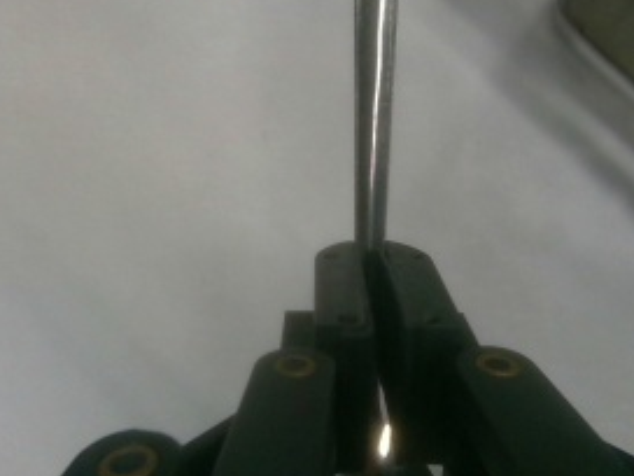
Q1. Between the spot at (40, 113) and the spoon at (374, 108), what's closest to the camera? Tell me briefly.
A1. the spoon at (374, 108)

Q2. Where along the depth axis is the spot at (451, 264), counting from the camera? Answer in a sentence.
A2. It's 0.147 m away.

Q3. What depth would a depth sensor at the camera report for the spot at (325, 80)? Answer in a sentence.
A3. The depth is 0.154 m.

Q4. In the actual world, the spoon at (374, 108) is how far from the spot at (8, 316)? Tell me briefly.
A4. Just about 0.141 m.

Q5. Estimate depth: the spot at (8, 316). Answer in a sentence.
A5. I'd estimate 0.163 m.

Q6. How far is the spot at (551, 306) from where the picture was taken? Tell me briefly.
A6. Estimated at 0.144 m.

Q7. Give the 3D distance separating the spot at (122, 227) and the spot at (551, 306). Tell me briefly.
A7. Approximately 0.131 m.

